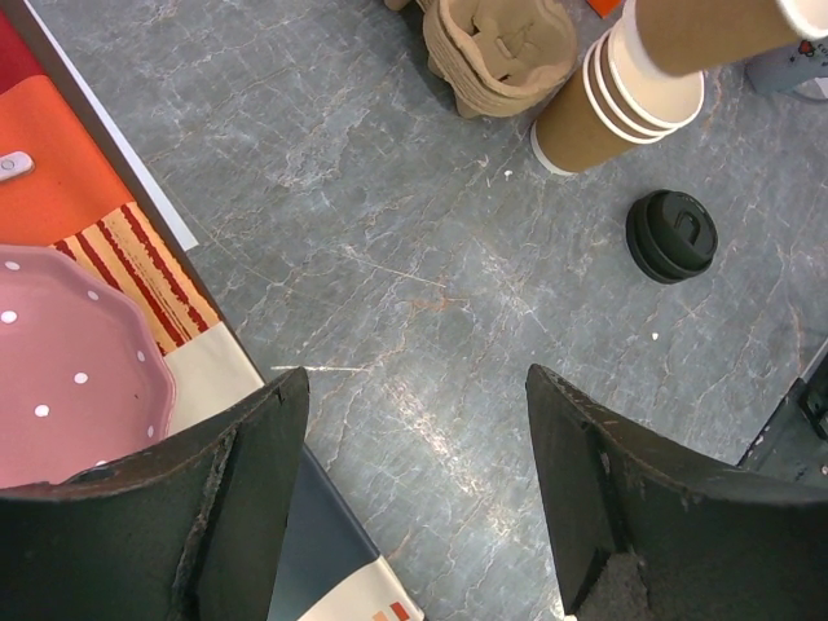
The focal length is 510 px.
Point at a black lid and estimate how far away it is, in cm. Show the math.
Position in the image: (670, 232)
Opposite edges: (650, 194), (691, 276)
Span in pixels = √((691 - 650)² + (276 - 194)²) = 92 px
Real span ≈ 8.5 cm
Distance = focal length × real span / span in pixels = 510 × 8.5 / 92 = 47.1 cm
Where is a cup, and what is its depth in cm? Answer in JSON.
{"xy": [688, 38], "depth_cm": 30.1}
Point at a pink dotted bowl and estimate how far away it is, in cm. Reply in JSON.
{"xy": [87, 388], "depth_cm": 28.9}
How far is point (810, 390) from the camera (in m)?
0.530
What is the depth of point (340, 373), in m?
0.356
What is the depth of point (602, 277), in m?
0.458
